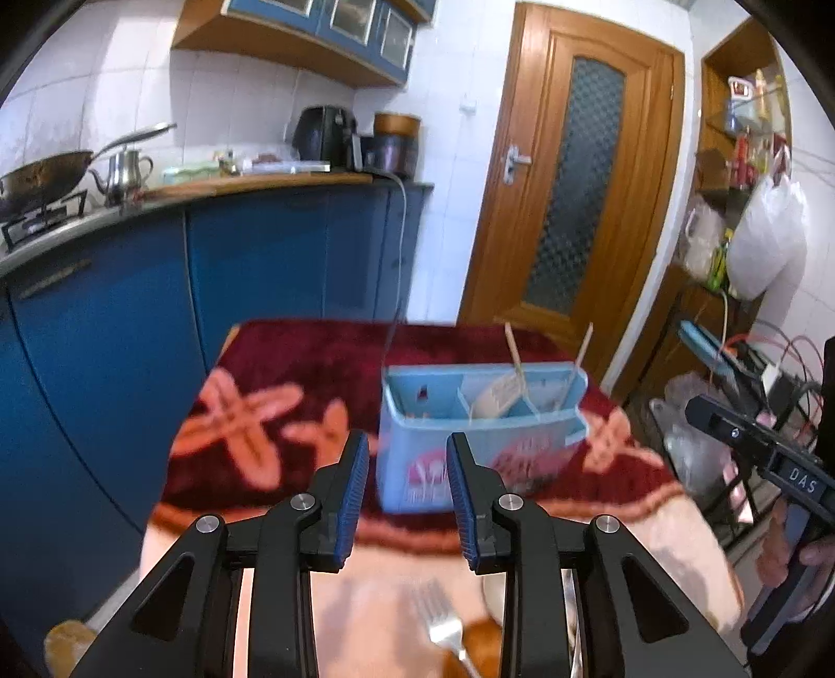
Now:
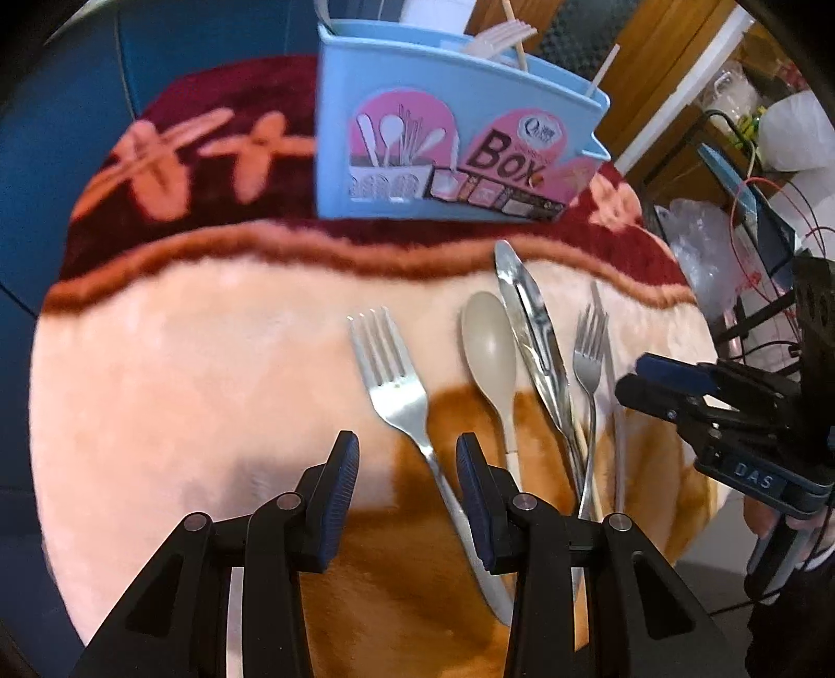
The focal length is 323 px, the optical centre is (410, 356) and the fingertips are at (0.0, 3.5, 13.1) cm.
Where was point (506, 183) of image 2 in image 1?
[512, 480]
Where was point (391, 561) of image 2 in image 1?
out of view
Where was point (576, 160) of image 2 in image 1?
[562, 448]
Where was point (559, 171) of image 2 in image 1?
[549, 458]
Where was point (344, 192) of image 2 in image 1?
[403, 498]
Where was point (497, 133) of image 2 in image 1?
[503, 454]
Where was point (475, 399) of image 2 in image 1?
[492, 624]
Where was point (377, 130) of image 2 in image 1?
[426, 468]
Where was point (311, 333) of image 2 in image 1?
[385, 594]
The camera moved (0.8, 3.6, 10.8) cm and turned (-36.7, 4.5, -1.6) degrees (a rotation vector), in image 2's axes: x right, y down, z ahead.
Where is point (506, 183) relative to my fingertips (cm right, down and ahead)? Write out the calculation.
Match in image 1: (512, 480)
Lens distortion: too large to triangulate
Depth by eye ≈ 16.7 cm
Right of the camera ≈ 5.7 cm
Down from the camera ≈ -10.4 cm
From the fingertips = (right, down, depth) - fingertips = (5.7, -10.4, 16.7) - (0.0, 3.5, 13.1) = (5.7, -13.9, 3.6) cm
Between the fingers? no
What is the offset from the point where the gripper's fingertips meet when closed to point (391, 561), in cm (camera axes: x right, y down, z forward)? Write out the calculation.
Match in image 1: out of view, so can't triangulate
Depth by eye ≈ 11.8 cm
Right of the camera ≈ -0.8 cm
Down from the camera ≈ 8.8 cm
From the fingertips = (right, down, depth) - fingertips = (-0.8, 8.8, 11.8) - (0.0, 3.5, 13.1) = (-0.8, 5.3, -1.3) cm
Between the fingers? no
